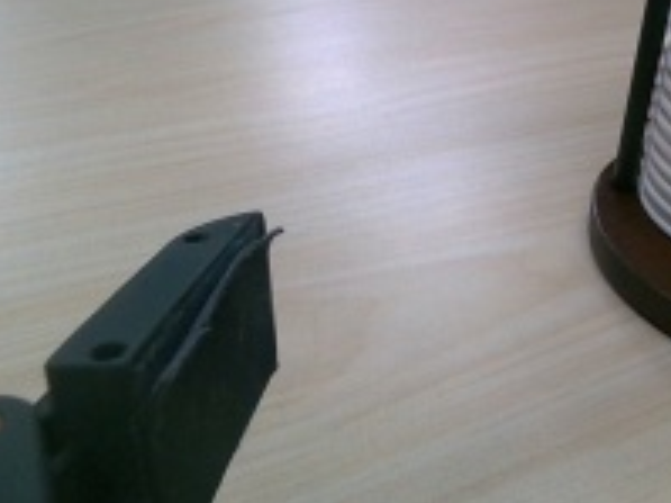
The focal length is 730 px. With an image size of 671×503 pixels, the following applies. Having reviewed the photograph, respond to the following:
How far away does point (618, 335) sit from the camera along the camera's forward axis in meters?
0.179

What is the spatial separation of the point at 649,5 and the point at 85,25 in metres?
0.293

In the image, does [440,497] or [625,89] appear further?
[625,89]

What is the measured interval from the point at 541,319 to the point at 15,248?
154mm

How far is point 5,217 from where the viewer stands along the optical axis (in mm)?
247

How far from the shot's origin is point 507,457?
0.155 meters

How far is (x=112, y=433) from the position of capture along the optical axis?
0.070m

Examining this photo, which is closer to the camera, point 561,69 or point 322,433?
point 322,433

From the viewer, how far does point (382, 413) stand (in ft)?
0.551

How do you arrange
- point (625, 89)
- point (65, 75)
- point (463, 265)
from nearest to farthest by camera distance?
1. point (463, 265)
2. point (625, 89)
3. point (65, 75)

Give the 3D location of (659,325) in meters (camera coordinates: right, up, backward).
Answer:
(0.082, -0.019, -0.177)

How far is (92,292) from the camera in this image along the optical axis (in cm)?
21.2

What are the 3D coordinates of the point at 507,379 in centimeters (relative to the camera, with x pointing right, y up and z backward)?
(4.1, -3.1, -17.2)

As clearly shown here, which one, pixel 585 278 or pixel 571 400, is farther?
pixel 585 278

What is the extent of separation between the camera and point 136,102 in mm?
306

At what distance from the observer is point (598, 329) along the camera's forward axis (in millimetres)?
181

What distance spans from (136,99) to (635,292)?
215mm

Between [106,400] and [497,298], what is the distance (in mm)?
141

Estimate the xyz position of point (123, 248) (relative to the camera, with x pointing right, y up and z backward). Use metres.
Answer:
(-0.061, 0.001, -0.228)

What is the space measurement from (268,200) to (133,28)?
17.8cm

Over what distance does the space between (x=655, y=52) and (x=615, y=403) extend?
0.091 m

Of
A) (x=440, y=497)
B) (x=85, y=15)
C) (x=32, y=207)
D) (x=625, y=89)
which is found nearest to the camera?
(x=440, y=497)

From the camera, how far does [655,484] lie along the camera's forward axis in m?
0.145
